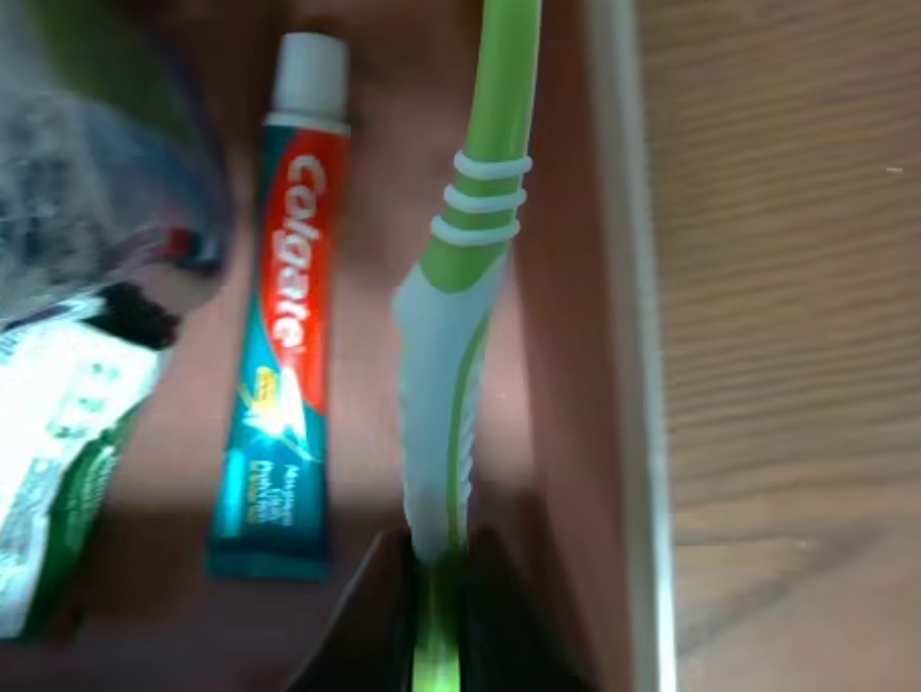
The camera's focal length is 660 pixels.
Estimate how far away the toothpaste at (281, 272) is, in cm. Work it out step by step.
Actual size ≈ 14.7 cm
Edge pixels: (266, 577), (293, 35)
Size in pixels = √((293 − 266)² + (577 − 35)²) = 543 px
Distance from the camera = focal length × actual size ÷ size in pixels = 660 × 14.7 ÷ 543 = 17.9 cm
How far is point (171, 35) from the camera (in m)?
0.17
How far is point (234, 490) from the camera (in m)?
0.18
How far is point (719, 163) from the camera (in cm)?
18.8
